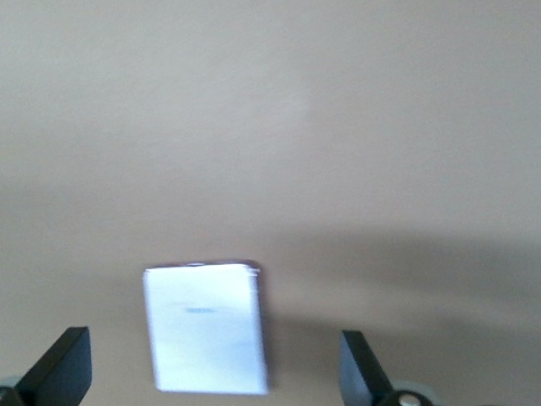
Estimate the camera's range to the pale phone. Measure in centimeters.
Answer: 27.0
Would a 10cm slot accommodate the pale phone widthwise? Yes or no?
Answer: yes
